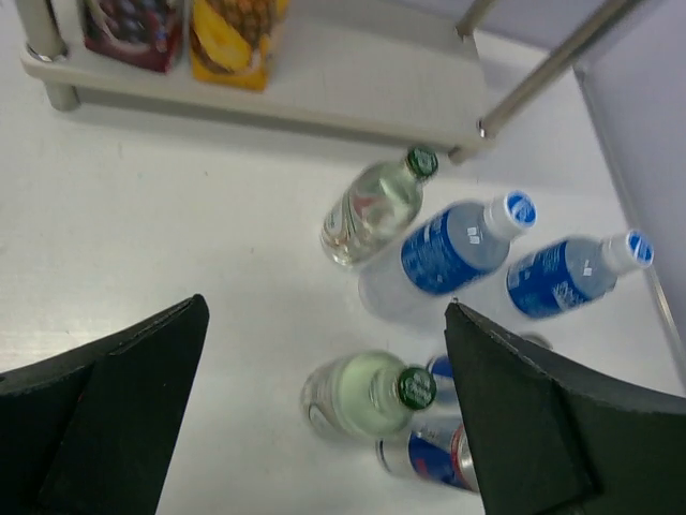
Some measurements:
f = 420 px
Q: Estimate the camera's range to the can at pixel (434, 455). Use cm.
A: approximately 31.2 centimeters
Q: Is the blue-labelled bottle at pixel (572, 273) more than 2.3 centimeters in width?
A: yep
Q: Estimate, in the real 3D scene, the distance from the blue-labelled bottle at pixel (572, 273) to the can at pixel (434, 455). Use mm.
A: approximately 185 millimeters
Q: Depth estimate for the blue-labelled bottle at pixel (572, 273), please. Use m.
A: approximately 0.344 meters
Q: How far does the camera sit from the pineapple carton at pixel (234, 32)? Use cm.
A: approximately 33.8 centimeters
